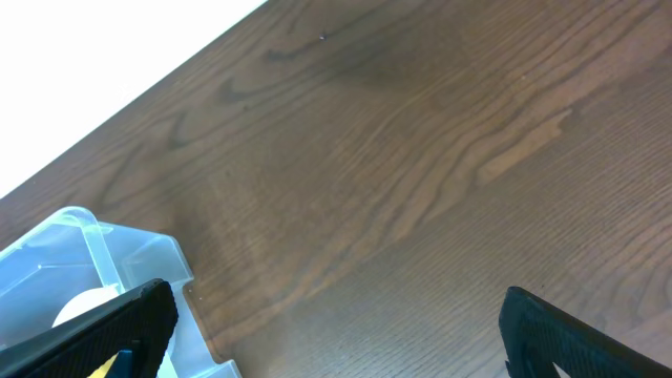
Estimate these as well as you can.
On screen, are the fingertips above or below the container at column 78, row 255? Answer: Below.
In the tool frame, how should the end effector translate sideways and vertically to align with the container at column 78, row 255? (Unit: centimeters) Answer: Left: 27.5 cm, down: 14.6 cm.
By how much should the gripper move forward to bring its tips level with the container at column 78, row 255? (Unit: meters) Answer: 0.225 m.
